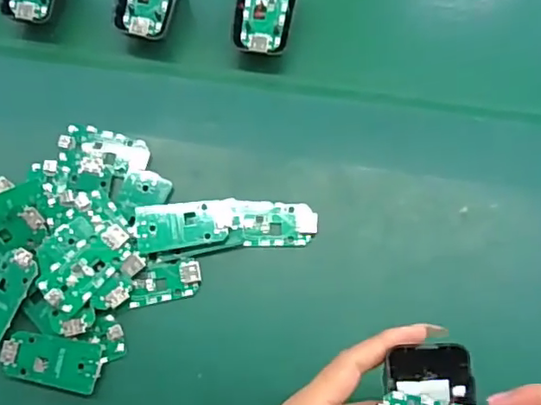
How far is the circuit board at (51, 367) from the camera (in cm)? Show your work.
Endpoints: (0, 347), (101, 372)
True size ≈ 6.7 cm
Size in the image = √((101 − 0)² + (372 − 347)²) = 104 px
Focal length ≈ 570 px
Depth = focal length × true size / size in the image = 570 × 6.7 / 104 = 36.7 cm
